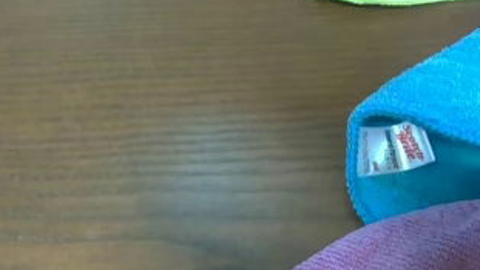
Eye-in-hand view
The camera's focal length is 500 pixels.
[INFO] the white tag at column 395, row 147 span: 1.1 in
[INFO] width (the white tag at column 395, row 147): 0.7 in
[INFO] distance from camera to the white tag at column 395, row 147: 7.9 in
